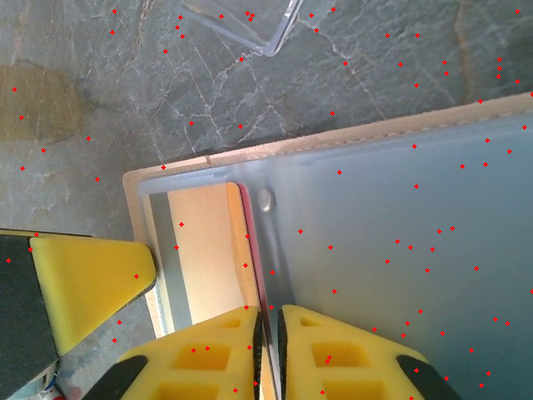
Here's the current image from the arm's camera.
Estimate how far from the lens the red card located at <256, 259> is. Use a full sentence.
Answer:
The camera is separated from the red card located at <256, 259> by 9.0 cm.
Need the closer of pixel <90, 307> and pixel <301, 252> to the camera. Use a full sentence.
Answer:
Between pixel <301, 252> and pixel <90, 307>, the nearer to the camera turns out to be pixel <301, 252>.
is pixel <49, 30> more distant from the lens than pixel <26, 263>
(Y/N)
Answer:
Y
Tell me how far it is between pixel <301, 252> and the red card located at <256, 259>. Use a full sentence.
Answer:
The direct distance between pixel <301, 252> and the red card located at <256, 259> works out to 1.6 cm.
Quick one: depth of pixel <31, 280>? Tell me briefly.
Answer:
The distance between the lens and pixel <31, 280> is 9.3 cm.
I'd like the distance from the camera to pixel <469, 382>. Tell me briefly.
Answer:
From the lens, pixel <469, 382> is about 6.4 cm away.
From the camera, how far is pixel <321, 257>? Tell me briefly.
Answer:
Measured from the camera, pixel <321, 257> is 7.7 cm away.
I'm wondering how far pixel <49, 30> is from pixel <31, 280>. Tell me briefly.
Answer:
The Euclidean distance from pixel <31, 280> to pixel <49, 30> measures 14.3 cm.
